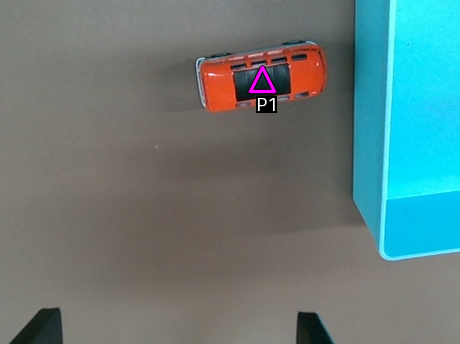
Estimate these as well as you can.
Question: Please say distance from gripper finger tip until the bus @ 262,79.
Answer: roughly 0.248 m

